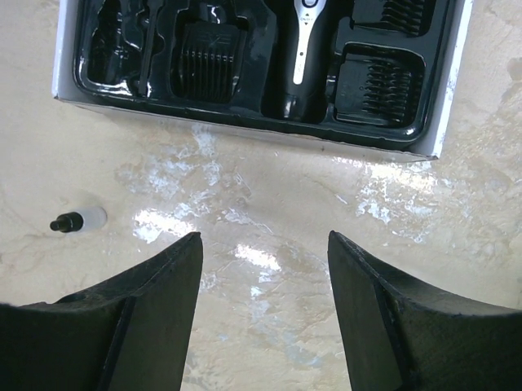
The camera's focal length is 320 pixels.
Left or right of the claw is the small bottle?
left
What is the Euclidean distance from the gripper fingertips to the box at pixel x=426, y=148 (centimeters)?
13.4
Relative to the hand, does the black tray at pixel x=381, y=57 fall on the left or right?
right
